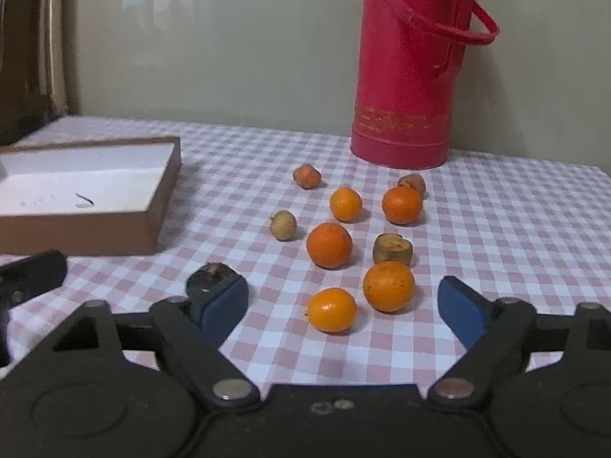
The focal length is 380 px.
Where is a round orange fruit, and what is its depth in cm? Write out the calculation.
Pixel: (333, 308)
Opposite edges: (310, 299), (353, 321)
Size in pixels = sqrt((353 - 310)^2 + (321 - 299)^2) = 48 px
True size: about 3.1 cm
Depth = focal length * true size / size in pixels = 380 * 3.1 / 48 = 24.5 cm
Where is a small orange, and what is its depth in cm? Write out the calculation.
Pixel: (389, 285)
Opposite edges: (364, 295), (413, 278)
Size in pixels = sqrt((413 - 364)^2 + (295 - 278)^2) = 52 px
True size: about 3.5 cm
Depth = focal length * true size / size in pixels = 380 * 3.5 / 52 = 25.6 cm
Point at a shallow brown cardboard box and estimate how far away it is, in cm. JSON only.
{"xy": [116, 233], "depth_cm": 26.9}
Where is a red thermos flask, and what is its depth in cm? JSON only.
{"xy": [420, 5], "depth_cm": 41.3}
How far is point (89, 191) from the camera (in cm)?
36.8
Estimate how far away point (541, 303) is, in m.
0.26
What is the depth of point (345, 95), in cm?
60.8
